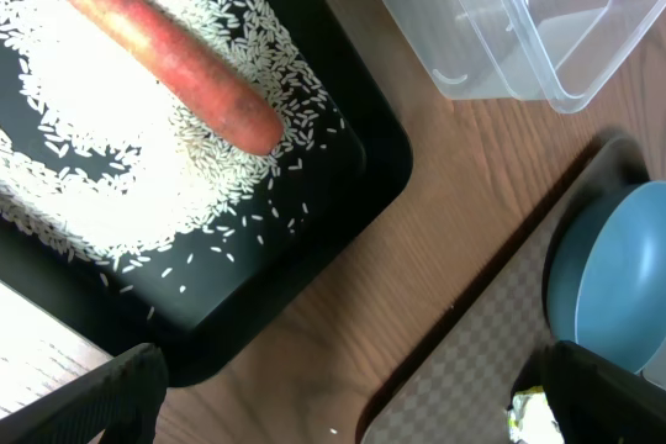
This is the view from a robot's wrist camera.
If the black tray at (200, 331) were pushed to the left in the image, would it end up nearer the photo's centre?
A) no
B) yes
A

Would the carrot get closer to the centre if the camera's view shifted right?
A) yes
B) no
B

